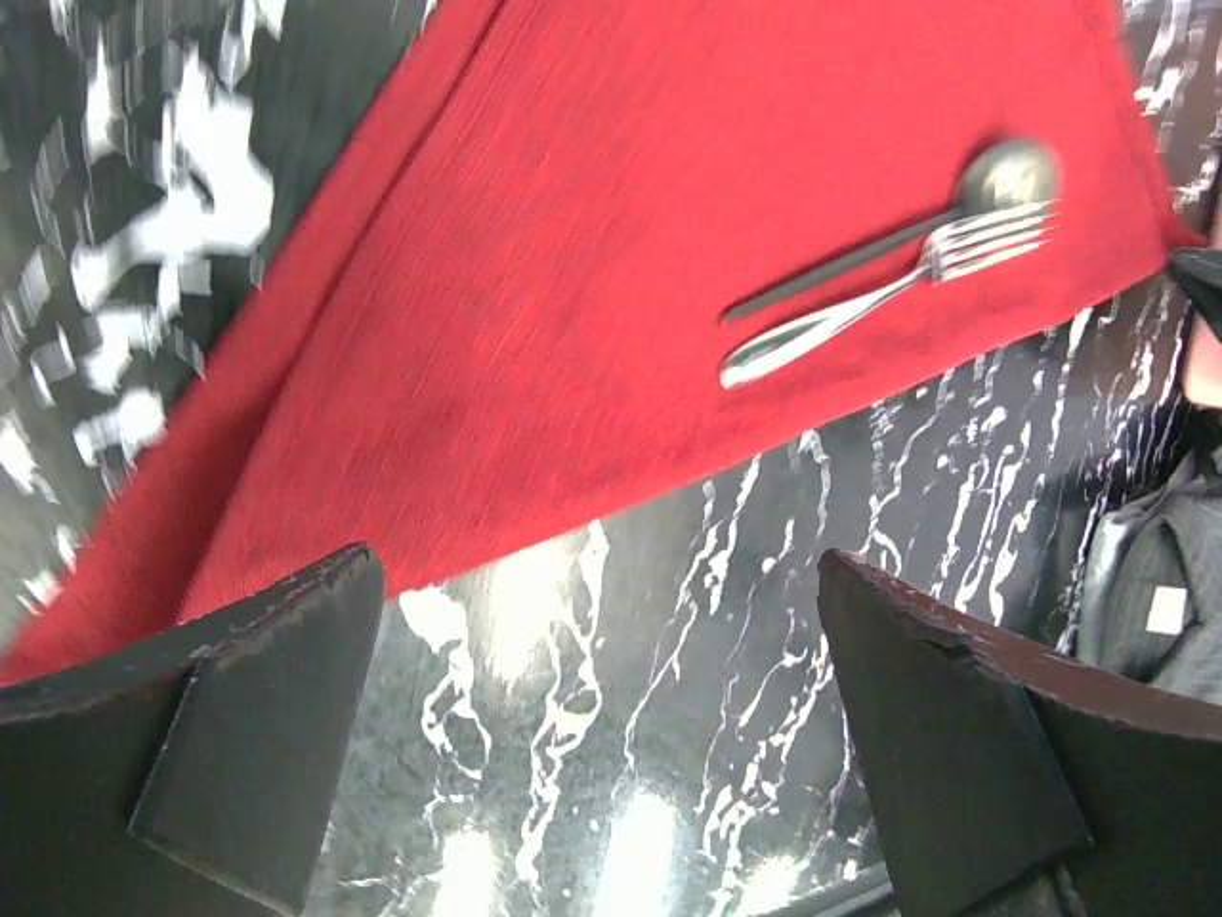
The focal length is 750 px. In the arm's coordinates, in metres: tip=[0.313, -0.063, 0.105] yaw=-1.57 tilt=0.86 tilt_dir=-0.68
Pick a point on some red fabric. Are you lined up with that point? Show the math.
Red fabric: at (468, 367)
Going straight down, the gripper lands at: (426, 470)
Error right in the image ≈ 0.017 m
Error up in the image ≈ 0.029 m
Image right, in the arm's axes = (cos(yaw), sin(yaw)) = (cos(-1.57), sin(-1.57)) = (0.001, -1.000)
Image up, in the arm's axes = (-sin(yaw), cos(yaw)) = (1.000, 0.001)
Move = error right * image right + error up * image up = 0.017 * (0.001, -1.000) + 0.029 * (1.000, 0.001) = (0.029, -0.017) m
New position = tip + move = (0.313, -0.063) + (0.029, -0.017) = (0.342, -0.080) m
Distance to move = sqrt(0.029^2 + (-0.017)^2) = 0.034 m
Lined up (within 0.02 m)? 0.034 >= 0.02, so no
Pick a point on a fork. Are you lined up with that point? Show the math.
Fork: at (965, 247)
Going straight down, the gripper lands at: (426, 470)
Error right in the image ≈ 0.273 m
Error up in the image ≈ 0.075 m
Image right, in the arm's axes = (cos(yaw), sin(yaw)) = (cos(-1.57), sin(-1.57)) = (0.001, -1.000)
Image up, in the arm's axes = (-sin(yaw), cos(yaw)) = (1.000, 0.001)
Move = error right * image right + error up * image up = 0.273 * (0.001, -1.000) + 0.075 * (1.000, 0.001) = (0.075, -0.273) m
New position = tip + move = (0.313, -0.063) + (0.075, -0.273) = (0.388, -0.336) m
Distance to move = sqrt(0.075^2 + (-0.273)^2) = 0.283 m
Lined up (within 0.02 m)? 0.283 >= 0.02, so no
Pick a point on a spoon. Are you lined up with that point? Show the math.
Spoon: at (1012, 172)
Going straight down, the gripper lands at: (426, 470)
Error right in the image ≈ 0.285 m
Error up in the image ≈ 0.109 m
Image right, in the arm's axes = (cos(yaw), sin(yaw)) = (cos(-1.57), sin(-1.57)) = (0.001, -1.000)
Image up, in the arm's axes = (-sin(yaw), cos(yaw)) = (1.000, 0.001)
Move = error right * image right + error up * image up = 0.285 * (0.001, -1.000) + 0.109 * (1.000, 0.001) = (0.109, -0.285) m
New position = tip + move = (0.313, -0.063) + (0.109, -0.285) = (0.422, -0.348) m
Distance to move = sqrt(0.109^2 + (-0.285)^2) = 0.305 m
Lined up (within 0.02 m)? 0.305 >= 0.02, so no
